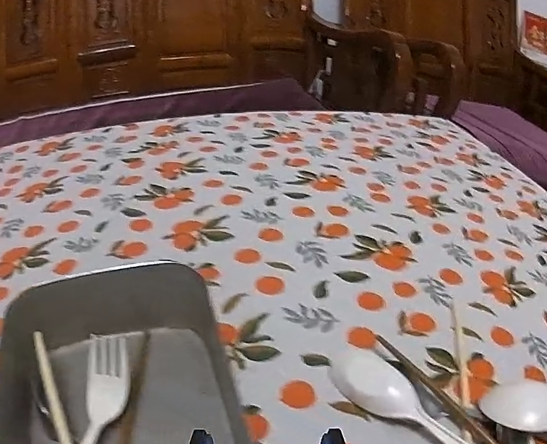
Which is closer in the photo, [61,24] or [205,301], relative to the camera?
[205,301]

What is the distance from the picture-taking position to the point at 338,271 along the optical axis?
1.168ft

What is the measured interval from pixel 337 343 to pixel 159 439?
134mm

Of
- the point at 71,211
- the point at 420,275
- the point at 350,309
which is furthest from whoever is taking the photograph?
the point at 71,211

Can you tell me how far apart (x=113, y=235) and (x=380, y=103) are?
65.7cm

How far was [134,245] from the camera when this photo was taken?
14.65 inches

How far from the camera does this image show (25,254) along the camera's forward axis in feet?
1.182

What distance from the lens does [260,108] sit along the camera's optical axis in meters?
1.082

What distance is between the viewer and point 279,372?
26.4cm

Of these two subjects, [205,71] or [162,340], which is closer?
[162,340]

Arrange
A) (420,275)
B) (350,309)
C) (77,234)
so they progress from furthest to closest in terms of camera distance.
1. (77,234)
2. (420,275)
3. (350,309)

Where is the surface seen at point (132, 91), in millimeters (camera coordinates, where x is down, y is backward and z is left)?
(-392, -1206, 394)

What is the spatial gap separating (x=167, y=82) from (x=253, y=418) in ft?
3.792

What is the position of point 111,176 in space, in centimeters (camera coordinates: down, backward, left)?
(-6.0, -49.4, 18.6)

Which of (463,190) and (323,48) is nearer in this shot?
(463,190)

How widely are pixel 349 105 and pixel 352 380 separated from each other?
866 mm

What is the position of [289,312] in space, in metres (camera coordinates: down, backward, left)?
(0.064, -0.311, -0.012)

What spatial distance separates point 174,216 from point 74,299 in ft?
0.561

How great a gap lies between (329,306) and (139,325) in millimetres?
136

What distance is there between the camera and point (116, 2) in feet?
3.691

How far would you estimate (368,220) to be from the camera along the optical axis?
0.430 metres

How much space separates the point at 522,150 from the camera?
969 mm

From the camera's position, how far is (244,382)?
25.5 cm
